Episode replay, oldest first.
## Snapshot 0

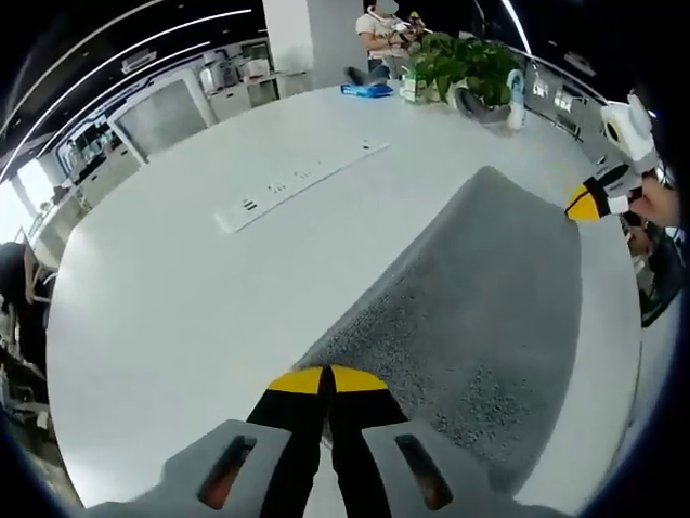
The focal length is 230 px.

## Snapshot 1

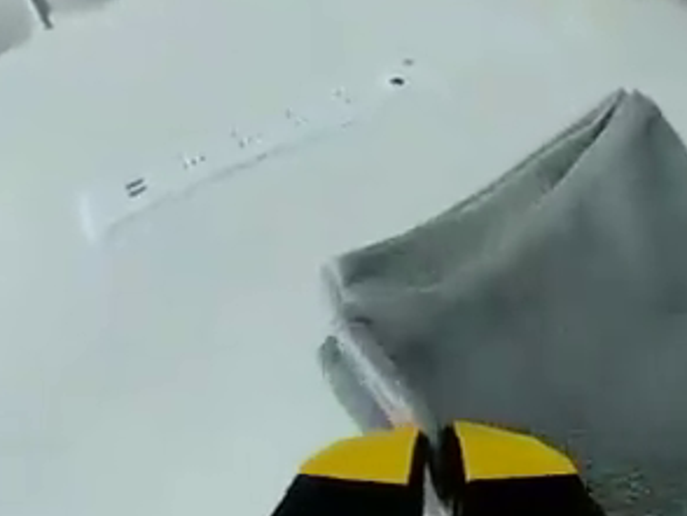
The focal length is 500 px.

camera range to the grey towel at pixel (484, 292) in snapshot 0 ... 6in.
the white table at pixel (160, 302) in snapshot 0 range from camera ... 7in.
